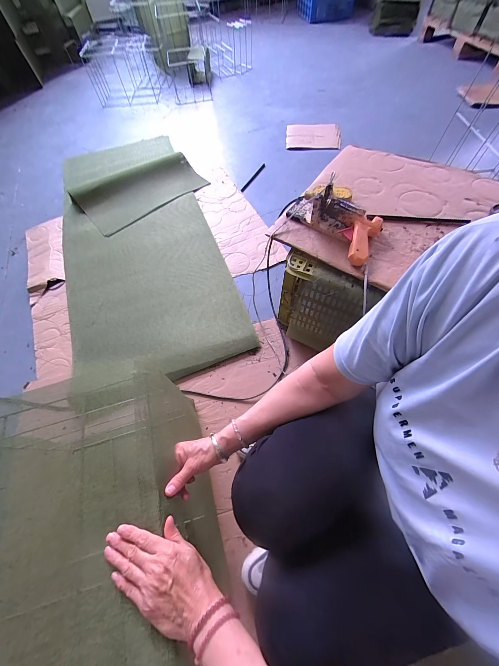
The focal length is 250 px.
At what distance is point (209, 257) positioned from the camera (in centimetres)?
111.1

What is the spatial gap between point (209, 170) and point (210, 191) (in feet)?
0.48

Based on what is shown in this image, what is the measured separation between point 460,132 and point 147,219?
149.8 cm

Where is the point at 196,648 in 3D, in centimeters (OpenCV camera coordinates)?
(-6.1, 36.5, 28.8)

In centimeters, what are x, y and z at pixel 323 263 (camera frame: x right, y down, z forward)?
(19.7, -18.5, 66.3)

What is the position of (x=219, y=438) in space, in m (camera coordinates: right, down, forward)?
(-0.052, 0.182, 0.431)

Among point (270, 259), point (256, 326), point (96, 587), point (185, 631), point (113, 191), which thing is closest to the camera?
point (185, 631)

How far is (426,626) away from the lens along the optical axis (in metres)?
0.29

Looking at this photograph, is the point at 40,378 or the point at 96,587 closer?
the point at 96,587

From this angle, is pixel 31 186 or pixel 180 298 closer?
pixel 180 298

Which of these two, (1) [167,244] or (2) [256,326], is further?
(1) [167,244]

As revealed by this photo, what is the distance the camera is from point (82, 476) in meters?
0.39

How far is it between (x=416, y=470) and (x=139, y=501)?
37.9 centimetres

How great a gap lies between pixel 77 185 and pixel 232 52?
1636mm

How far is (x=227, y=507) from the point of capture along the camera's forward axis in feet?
2.30

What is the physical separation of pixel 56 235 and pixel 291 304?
121.3cm

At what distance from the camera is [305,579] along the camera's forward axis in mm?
283

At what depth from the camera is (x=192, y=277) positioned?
3.469ft

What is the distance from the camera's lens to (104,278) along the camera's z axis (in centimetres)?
107.0

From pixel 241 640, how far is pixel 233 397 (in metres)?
0.57

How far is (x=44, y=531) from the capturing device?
1.211ft

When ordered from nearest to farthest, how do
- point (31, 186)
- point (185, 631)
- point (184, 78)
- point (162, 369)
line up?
point (185, 631) → point (162, 369) → point (31, 186) → point (184, 78)

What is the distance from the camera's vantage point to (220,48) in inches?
73.71
